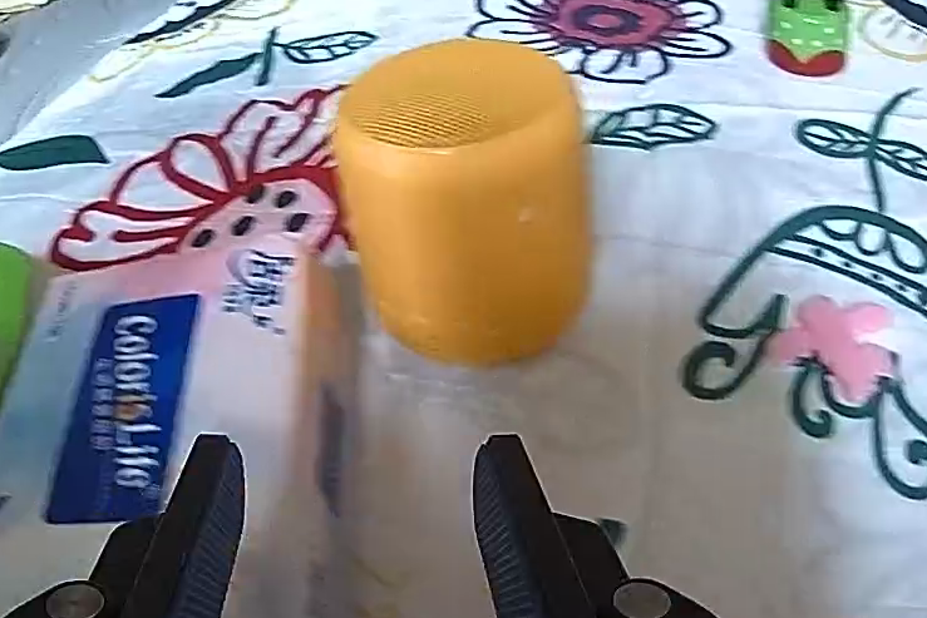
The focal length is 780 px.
If the tissue pack and the orange round speaker were accidentally swapped, on which side of the tissue pack would the orange round speaker then be, right or left? left
If the image were rotated 90 degrees counterclockwise, would the tissue pack be below or above the orange round speaker? below
